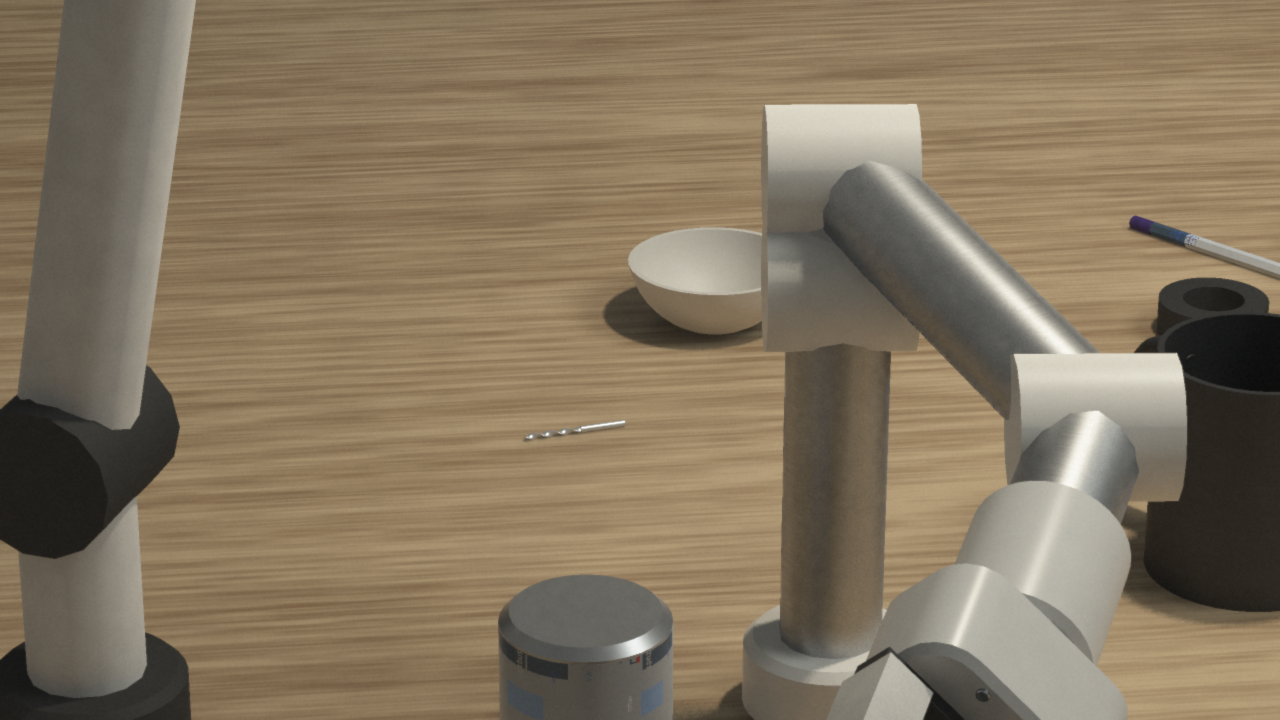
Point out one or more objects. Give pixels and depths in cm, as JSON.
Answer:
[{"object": "bowl", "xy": [702, 278], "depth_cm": 197.2}]

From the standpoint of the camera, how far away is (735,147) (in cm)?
217.6

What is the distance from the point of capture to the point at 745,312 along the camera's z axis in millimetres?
1906

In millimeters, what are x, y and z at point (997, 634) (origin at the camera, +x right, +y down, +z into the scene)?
(119, 91, 1237)

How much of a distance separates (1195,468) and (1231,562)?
4.6 cm

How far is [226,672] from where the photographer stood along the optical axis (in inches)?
63.13

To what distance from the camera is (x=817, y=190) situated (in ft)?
4.805

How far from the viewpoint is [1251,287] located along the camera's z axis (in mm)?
1940

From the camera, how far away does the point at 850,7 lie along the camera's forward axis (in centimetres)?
240.4

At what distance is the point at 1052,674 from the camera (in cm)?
124.6

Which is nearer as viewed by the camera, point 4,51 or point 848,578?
point 848,578

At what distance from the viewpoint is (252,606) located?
1.658 meters

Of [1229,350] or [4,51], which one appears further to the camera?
[4,51]

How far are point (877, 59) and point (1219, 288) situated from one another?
0.431m

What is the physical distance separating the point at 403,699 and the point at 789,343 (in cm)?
24.2

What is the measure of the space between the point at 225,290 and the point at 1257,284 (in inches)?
21.77

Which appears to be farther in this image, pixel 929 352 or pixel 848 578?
pixel 929 352

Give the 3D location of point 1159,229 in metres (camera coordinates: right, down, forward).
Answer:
(0.286, -0.072, 2.046)
